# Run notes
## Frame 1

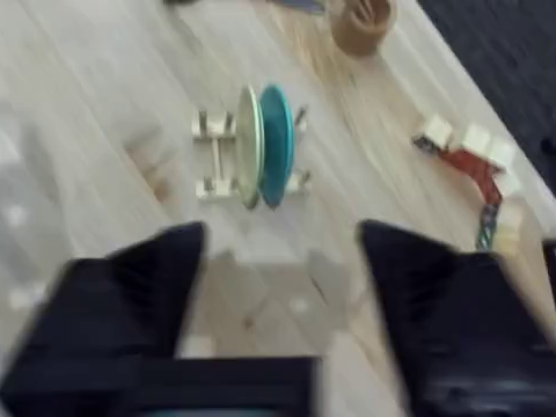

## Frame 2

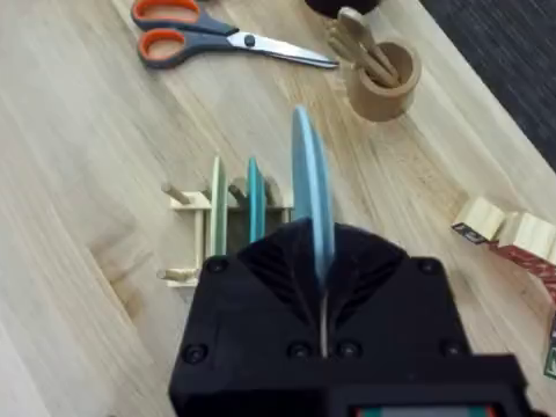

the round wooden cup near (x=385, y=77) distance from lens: 368mm
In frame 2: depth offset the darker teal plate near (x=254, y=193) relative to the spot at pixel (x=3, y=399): -85mm
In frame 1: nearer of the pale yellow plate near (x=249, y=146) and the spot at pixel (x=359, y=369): the pale yellow plate near (x=249, y=146)
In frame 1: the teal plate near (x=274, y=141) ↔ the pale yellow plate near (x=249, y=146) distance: 26mm
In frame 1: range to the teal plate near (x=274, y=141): 385mm
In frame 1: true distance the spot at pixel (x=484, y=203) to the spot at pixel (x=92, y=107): 468mm
